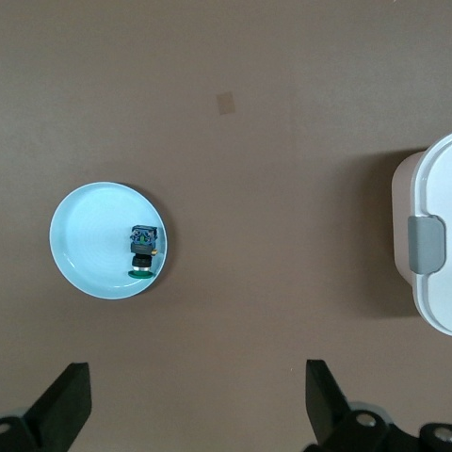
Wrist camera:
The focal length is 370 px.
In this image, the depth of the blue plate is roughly 57.1 cm.
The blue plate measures 18.4 cm across.
